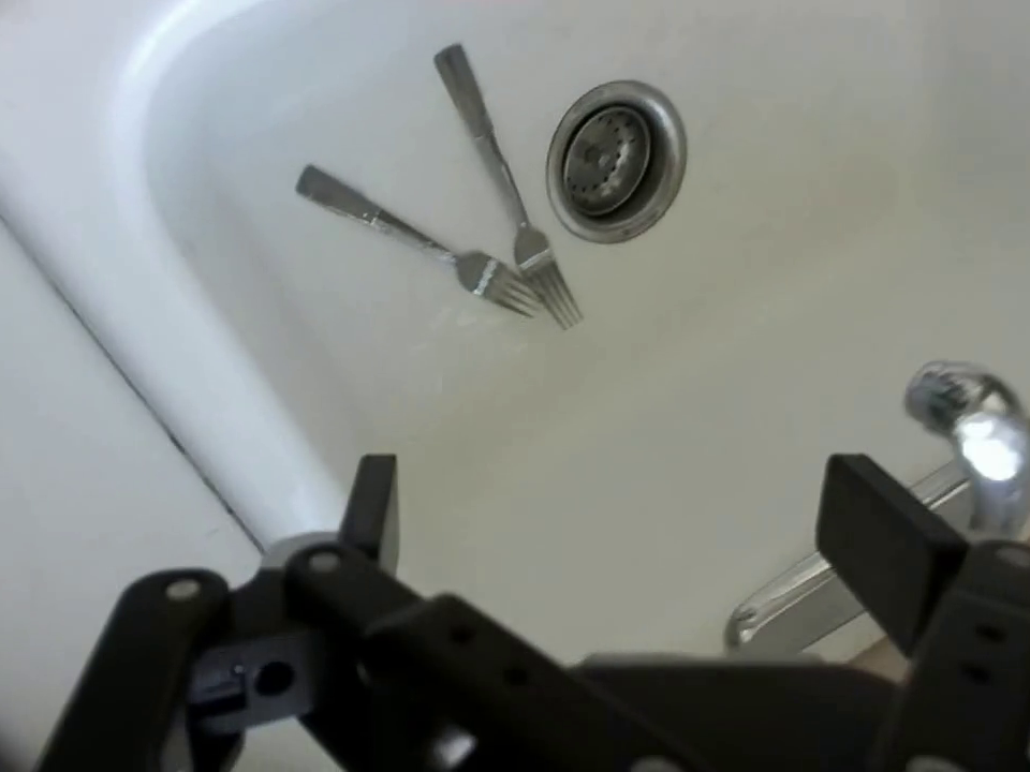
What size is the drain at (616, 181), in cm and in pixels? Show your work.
True size ≈ 11.1 cm
Edges: (616, 83), (616, 241)
Size in pixels = 241 − 83 = 158 px
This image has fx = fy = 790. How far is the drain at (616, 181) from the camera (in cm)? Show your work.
Distance = focal length × true size / size in pixels = 790 × 11.1 / 158 = 55.5 cm
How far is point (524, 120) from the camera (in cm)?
52.6
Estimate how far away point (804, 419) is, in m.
0.70
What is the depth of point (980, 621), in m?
0.09
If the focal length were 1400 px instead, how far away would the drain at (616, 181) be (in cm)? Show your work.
Distance = focal length × true size / size in pixels = 1400 × 11.1 / 158 = 98.4 cm
